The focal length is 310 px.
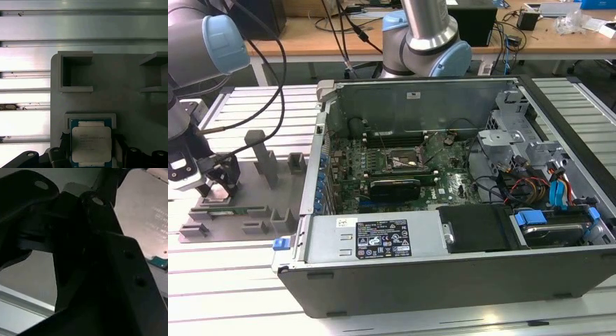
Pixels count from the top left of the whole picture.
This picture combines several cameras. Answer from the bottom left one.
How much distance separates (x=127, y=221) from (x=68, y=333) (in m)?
0.086

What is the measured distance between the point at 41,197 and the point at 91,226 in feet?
0.063

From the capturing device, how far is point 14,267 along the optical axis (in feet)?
0.653

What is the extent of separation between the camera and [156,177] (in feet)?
0.428

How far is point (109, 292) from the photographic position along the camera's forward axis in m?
0.081

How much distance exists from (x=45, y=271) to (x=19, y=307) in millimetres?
51

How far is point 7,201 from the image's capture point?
9.5 centimetres

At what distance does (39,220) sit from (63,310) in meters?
0.038

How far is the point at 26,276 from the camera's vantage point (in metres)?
0.202

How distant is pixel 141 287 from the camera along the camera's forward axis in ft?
0.258

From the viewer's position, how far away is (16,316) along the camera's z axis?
240mm

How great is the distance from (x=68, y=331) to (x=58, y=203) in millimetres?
54

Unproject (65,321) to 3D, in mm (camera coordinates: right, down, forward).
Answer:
(-4, 16, 74)

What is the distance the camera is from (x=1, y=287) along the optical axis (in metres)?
0.223

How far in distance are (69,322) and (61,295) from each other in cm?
3.5

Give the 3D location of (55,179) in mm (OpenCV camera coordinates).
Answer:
(-14, -37, 156)

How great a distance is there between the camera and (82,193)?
0.408 ft

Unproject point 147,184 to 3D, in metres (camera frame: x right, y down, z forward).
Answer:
(0.028, -0.030, 0.133)
